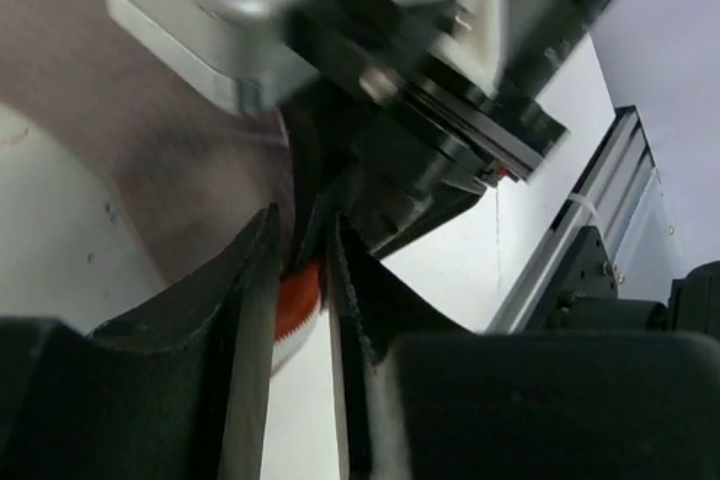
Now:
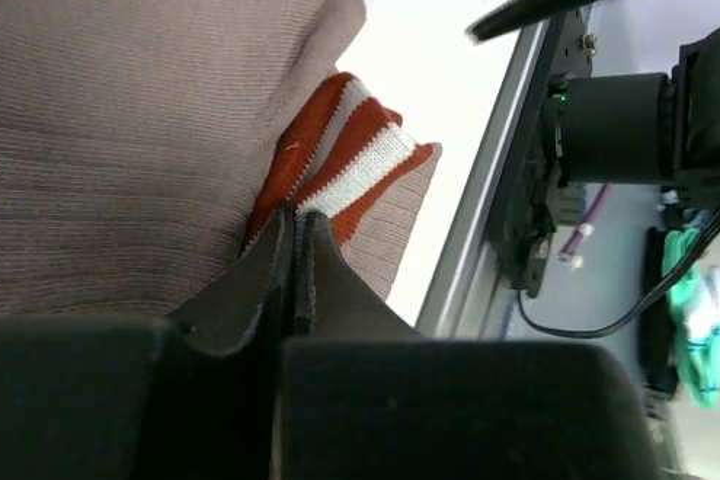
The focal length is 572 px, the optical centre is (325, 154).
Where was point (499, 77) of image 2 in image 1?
[509, 283]
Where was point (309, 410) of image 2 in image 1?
on the gripper
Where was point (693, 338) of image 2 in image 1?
out of view
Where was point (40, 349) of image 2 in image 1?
on the gripper
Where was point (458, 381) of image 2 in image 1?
on the gripper
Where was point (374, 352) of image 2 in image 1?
on the gripper
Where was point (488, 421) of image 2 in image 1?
on the gripper
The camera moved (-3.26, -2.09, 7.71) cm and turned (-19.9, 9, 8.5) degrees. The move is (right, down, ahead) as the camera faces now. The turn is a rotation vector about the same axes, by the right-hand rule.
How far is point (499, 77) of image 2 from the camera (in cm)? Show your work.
Match in image 1: (509, 283)
Lens distortion: small
With the camera's turn undone = (509, 283) rotated by (19.9, -9, -8.5) degrees = (414, 60)
Shift in x = 414 − 499 = -85 px
Pixels from centre = 414 − 325 = 89 px
Depth = (focal length × move right − pixels from centre × move ahead) ÷ shift = (572 × (-3.26) − 89 × 7.71) ÷ (-85) = (-1864.72 − 686.19) ÷ (-85) = -2550.91 ÷ (-85) = 30.0 cm
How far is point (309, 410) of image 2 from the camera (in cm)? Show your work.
Match in image 1: it moves with the camera, so can't triangulate
Depth by eye ≈ 3.1 cm
